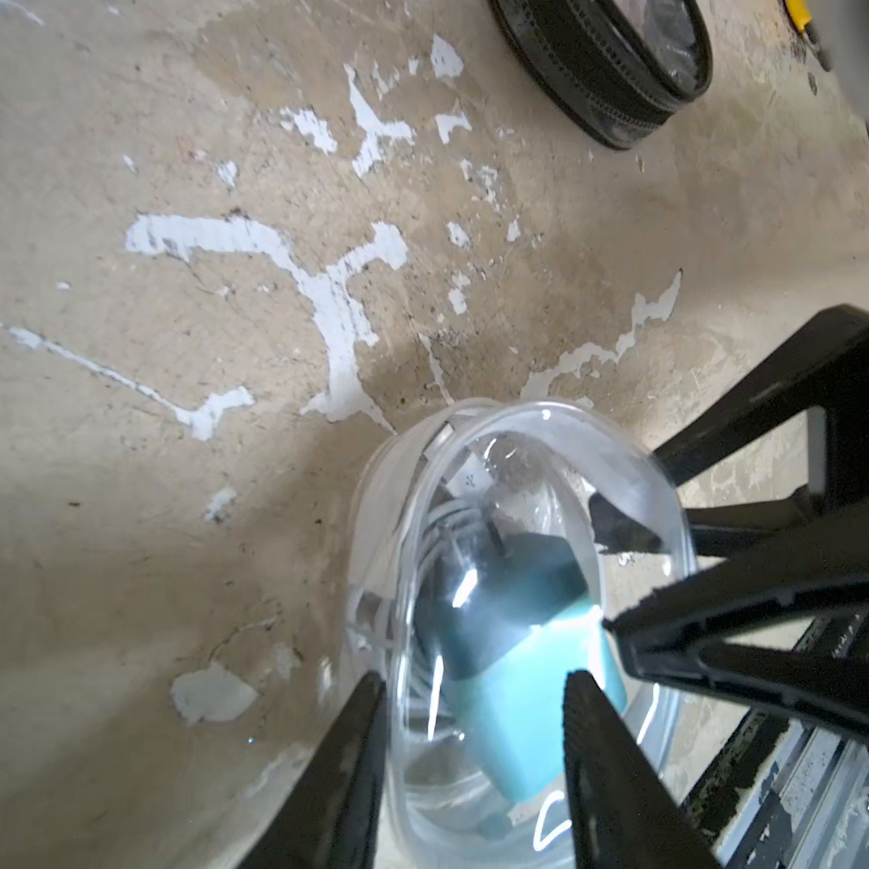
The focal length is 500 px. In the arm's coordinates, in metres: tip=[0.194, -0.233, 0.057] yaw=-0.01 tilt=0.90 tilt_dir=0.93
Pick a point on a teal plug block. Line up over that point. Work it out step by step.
Teal plug block: pixel (527, 674)
Where the gripper would land: (428, 680)
Offset right in the image ≈ 0.018 m
Offset up in the image ≈ 0.001 m
Image right, in the arm's axes = (cos(yaw), sin(yaw)) = (cos(-0.01), sin(-0.01)) = (1.000, -0.010)
Image up, in the arm's axes = (-sin(yaw), cos(yaw)) = (0.010, 1.000)
Move = offset right × image right + offset up × image up = 0.018 × (1.000, -0.010) + 0.001 × (0.010, 1.000) = (0.018, 0.001) m
Target = tip + move = (0.194, -0.233) + (0.018, 0.001) = (0.212, -0.232) m
Length of the move = √(0.018² + 0.001²) = 0.018 m
Lined up before the move (within 0.02 m)? 0.018 < 0.02, so yes
